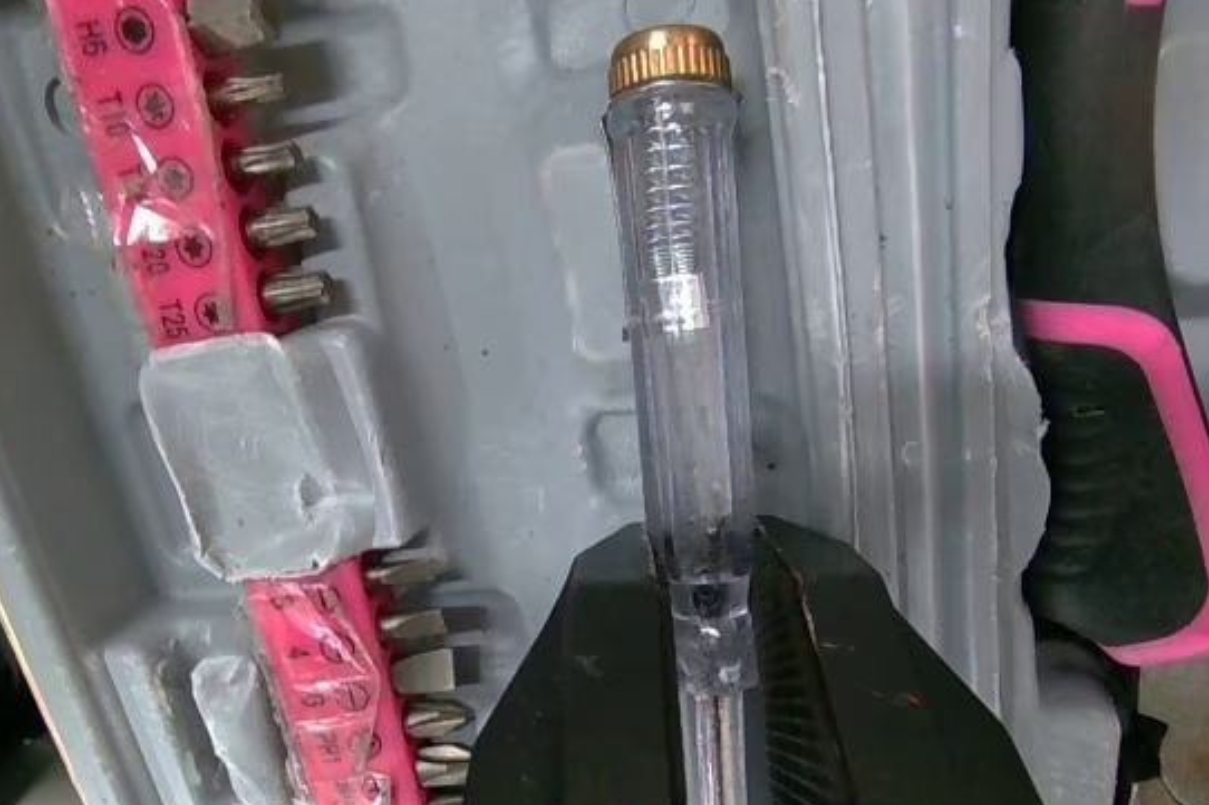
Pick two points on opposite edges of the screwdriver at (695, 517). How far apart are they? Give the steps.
Actual size ≈ 1.2 cm
Edges: (649, 520), (753, 515)
Apparent size = sqrt((753 - 649)^2 + (520 - 515)^2) = 104 px
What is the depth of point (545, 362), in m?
0.11
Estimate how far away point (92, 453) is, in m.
0.12
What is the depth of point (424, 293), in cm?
10.8
